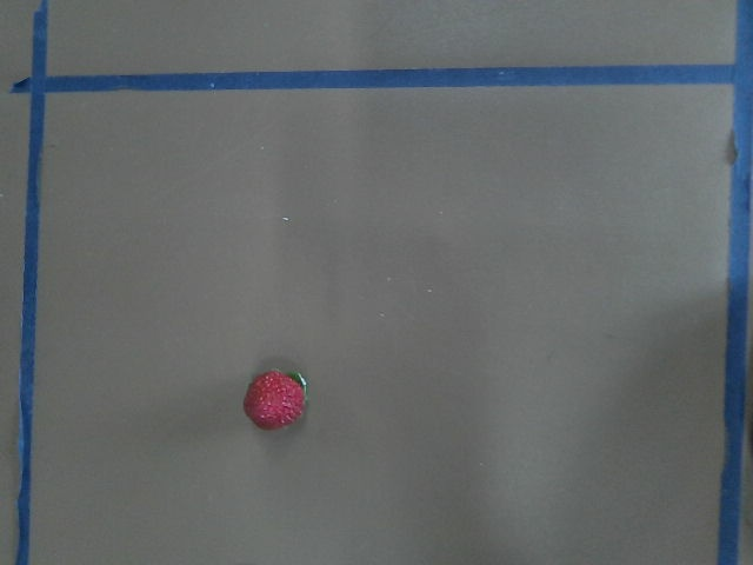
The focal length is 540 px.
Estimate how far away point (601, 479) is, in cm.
29.0
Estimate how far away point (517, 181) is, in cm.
29.5
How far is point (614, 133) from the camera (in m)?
0.29
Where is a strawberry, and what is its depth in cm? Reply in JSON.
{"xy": [275, 394], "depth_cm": 28.8}
